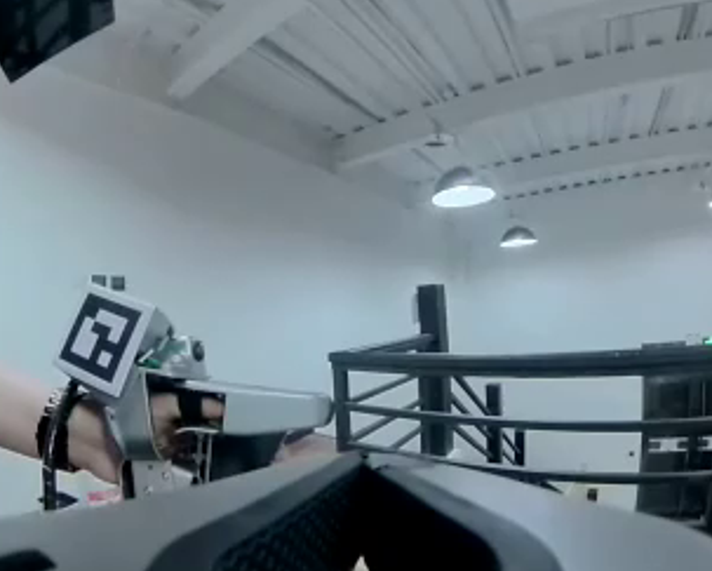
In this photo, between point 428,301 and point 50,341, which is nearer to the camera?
point 50,341

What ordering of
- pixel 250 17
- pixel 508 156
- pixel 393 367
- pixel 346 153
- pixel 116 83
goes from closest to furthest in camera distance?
pixel 393 367 → pixel 250 17 → pixel 116 83 → pixel 346 153 → pixel 508 156

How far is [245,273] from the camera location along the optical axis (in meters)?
2.765

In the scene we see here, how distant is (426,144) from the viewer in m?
2.720

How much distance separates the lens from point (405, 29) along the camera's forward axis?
2150 millimetres

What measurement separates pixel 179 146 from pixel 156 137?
0.186m

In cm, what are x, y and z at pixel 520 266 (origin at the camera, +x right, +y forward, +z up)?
(277.0, 563.3, 31.0)

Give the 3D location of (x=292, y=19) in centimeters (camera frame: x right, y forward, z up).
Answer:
(-43.1, 201.6, 177.6)

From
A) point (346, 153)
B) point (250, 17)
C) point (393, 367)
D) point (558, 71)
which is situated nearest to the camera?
point (393, 367)

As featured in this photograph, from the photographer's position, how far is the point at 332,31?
2156 mm

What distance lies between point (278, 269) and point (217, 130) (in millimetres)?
1254

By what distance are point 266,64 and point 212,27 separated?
0.629 metres

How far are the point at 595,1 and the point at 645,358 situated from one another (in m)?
1.835

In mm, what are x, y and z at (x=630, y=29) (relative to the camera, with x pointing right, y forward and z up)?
(2048, 1867, 1904)

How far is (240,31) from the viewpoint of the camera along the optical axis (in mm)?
1698

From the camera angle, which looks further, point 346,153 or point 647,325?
point 647,325

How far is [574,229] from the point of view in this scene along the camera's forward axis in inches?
203.79

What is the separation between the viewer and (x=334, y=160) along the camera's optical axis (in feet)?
12.086

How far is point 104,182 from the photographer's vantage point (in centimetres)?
190.1

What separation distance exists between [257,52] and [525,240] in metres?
4.218

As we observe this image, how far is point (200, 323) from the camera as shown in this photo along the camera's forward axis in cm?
242.9

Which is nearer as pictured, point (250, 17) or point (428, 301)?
point (250, 17)

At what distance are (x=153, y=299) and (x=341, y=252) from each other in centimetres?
202.1
